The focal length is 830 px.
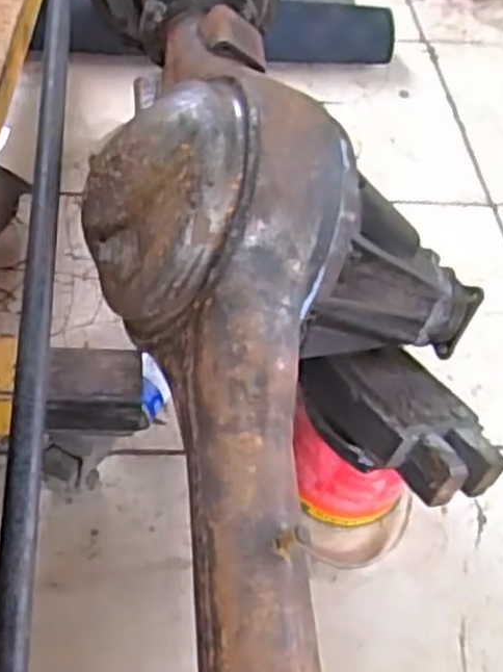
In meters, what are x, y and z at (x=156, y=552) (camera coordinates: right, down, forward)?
(-0.099, 0.223, 0.857)

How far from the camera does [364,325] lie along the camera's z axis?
2.457 ft

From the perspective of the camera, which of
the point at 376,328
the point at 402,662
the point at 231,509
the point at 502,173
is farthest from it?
the point at 502,173

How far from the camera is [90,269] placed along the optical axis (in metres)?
1.036

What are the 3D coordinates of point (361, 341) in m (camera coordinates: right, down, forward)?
(0.101, 0.005, 0.784)

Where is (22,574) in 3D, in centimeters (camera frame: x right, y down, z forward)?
(-12.9, 13.4, 46.3)

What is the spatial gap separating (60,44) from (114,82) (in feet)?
1.654

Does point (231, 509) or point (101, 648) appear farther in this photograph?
point (101, 648)

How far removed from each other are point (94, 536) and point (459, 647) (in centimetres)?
38.0

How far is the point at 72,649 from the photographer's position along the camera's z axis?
2.596 feet

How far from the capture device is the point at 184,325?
643 millimetres

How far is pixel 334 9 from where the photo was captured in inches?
50.45

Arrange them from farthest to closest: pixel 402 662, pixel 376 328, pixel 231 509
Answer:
1. pixel 402 662
2. pixel 376 328
3. pixel 231 509

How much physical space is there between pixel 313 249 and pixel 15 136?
74.7cm

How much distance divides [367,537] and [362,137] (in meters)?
0.610

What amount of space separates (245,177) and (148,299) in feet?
0.407

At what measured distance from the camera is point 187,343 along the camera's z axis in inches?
25.07

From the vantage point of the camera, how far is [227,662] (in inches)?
19.57

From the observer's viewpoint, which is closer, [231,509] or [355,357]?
[231,509]

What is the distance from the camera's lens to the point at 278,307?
615mm

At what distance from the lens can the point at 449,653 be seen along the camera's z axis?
84.6cm

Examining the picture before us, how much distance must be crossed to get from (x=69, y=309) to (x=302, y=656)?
2.038ft

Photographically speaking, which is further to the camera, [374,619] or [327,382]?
[374,619]
